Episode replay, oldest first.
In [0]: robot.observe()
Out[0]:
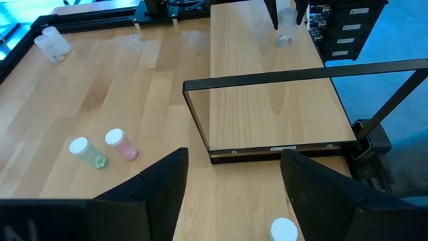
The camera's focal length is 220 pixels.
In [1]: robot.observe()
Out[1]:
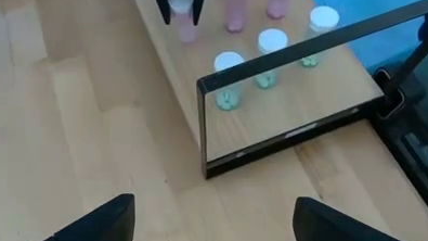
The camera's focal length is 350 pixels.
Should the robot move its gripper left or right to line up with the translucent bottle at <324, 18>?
right
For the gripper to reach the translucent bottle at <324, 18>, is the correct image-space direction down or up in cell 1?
up
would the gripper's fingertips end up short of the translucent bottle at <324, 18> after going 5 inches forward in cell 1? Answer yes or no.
yes
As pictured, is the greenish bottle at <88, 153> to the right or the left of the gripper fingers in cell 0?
left
